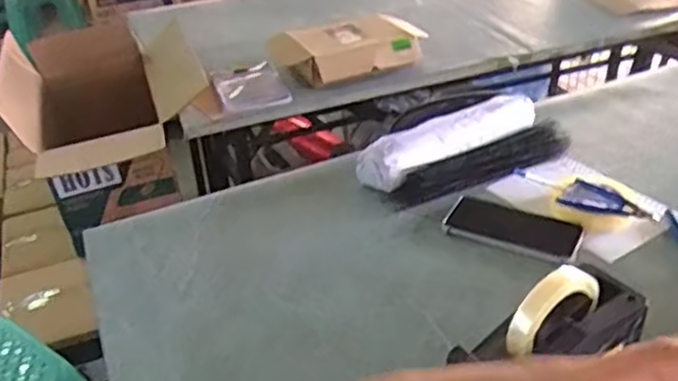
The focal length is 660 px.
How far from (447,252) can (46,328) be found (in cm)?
108.4

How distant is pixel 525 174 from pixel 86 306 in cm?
103.7

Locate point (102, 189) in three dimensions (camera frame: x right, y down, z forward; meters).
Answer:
(-0.562, -0.003, 1.581)

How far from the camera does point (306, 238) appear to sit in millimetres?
868

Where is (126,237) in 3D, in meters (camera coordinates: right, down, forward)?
(-0.306, 0.068, 0.956)

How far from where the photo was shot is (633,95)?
3.982ft

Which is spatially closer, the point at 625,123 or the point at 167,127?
the point at 625,123

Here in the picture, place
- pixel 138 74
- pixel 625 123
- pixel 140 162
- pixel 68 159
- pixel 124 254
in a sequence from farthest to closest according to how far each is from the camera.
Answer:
pixel 138 74 → pixel 140 162 → pixel 68 159 → pixel 625 123 → pixel 124 254

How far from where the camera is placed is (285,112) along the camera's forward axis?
163.8 cm

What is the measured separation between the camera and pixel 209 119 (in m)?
1.533

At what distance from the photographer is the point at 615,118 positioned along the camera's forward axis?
1.135 metres

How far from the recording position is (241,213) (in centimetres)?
93.4

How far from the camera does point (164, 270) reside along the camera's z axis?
2.811 feet

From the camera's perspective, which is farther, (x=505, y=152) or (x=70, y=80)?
(x=70, y=80)

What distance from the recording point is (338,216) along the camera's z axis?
91.5 centimetres

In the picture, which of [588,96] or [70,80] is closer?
[588,96]

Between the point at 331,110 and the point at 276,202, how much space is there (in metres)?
0.792

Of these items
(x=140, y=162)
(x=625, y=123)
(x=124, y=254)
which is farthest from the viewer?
(x=140, y=162)

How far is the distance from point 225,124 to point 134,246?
677 millimetres

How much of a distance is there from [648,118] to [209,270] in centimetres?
79.8

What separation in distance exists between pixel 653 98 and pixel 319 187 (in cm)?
66.1

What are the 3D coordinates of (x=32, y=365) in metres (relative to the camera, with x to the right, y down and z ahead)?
(-0.517, 0.296, 1.122)

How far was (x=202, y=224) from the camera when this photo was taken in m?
0.924
